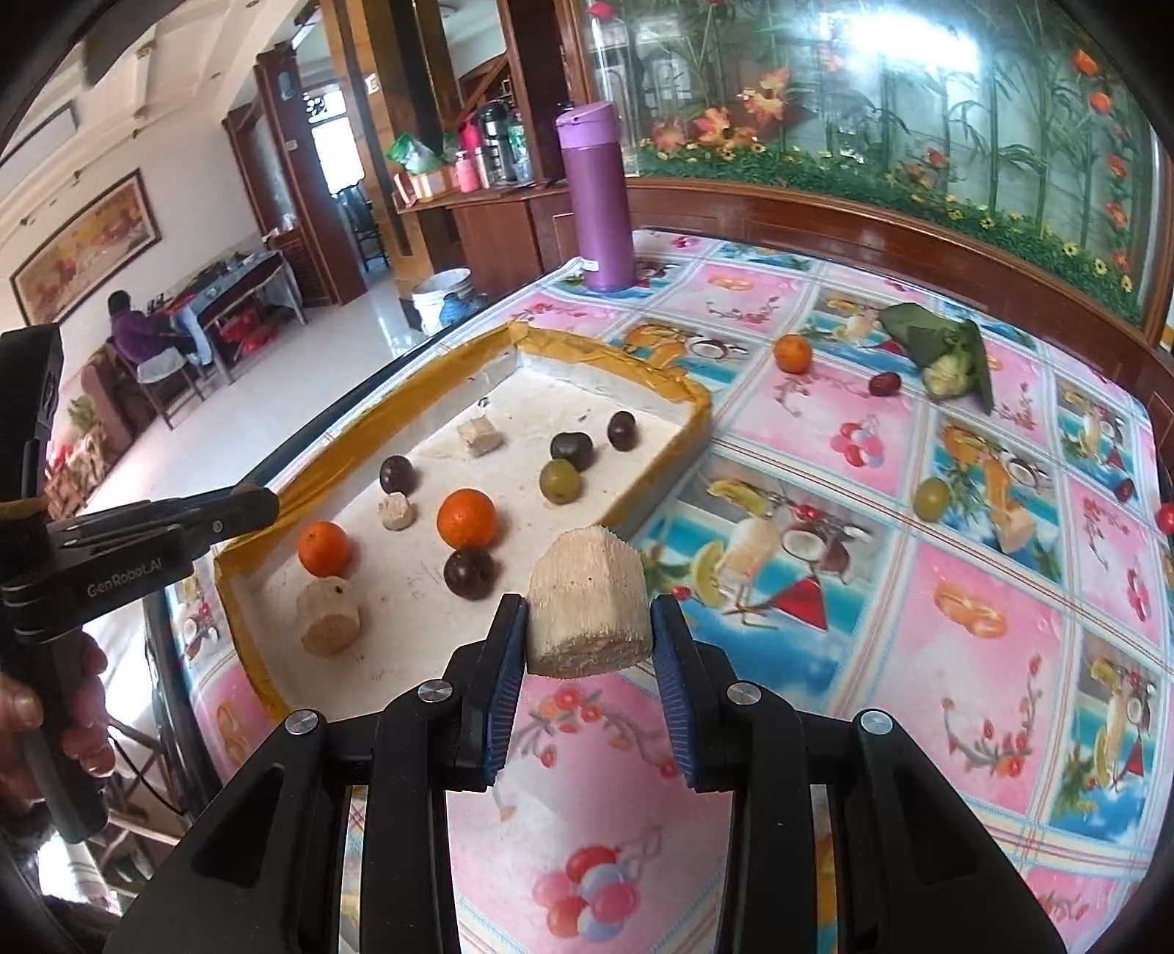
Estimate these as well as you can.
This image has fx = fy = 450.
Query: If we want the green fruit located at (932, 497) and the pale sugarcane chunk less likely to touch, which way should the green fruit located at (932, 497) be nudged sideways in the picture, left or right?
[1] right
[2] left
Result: 1
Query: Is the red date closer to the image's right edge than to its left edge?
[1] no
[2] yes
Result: 2
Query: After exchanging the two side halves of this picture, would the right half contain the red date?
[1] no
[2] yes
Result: 1
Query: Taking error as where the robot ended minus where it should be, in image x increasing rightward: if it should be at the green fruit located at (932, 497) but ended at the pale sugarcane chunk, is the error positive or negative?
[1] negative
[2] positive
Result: 1
